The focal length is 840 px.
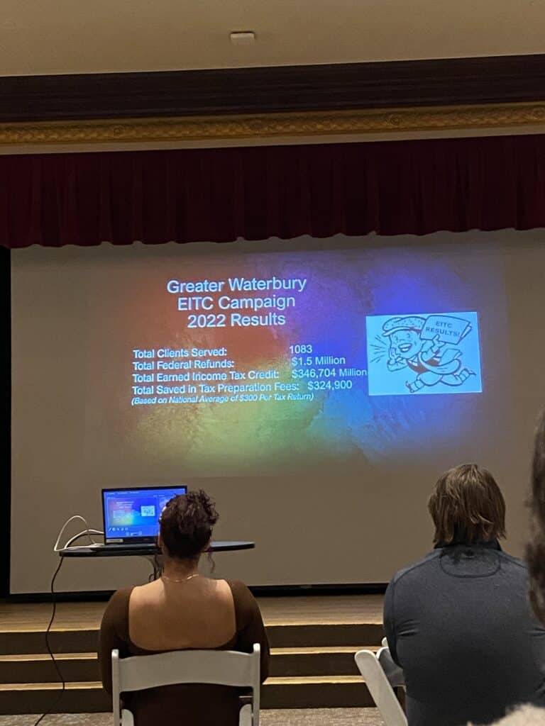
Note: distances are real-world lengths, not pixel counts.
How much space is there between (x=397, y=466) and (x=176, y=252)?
2106 mm

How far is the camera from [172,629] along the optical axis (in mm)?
2047

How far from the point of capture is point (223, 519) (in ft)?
18.6

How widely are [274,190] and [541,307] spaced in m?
1.98

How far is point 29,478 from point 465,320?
3.15 m

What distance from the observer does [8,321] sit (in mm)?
6129

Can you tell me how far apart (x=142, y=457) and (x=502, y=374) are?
2.49 m

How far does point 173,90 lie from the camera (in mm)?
5430

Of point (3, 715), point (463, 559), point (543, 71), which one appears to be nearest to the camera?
point (463, 559)

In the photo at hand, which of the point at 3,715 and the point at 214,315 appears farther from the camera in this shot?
the point at 214,315

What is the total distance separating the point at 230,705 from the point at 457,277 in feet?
13.6

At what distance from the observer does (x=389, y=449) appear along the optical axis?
5633 mm

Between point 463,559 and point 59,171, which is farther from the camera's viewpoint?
point 59,171

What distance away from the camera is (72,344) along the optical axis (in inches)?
231

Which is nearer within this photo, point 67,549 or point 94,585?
point 67,549

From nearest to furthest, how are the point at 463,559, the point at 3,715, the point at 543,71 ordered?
the point at 463,559 < the point at 3,715 < the point at 543,71

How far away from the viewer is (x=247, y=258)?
5.81 meters

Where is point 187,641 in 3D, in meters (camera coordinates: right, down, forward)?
(-0.21, 0.68, 2.04)

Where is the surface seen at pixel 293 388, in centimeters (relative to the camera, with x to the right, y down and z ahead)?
(14, 17, 559)

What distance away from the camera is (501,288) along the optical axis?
573 centimetres

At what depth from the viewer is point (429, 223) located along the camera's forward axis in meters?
5.61

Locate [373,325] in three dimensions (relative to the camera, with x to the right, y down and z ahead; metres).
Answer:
(0.68, -0.25, 5.64)

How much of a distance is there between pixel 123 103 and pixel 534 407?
11.1 ft
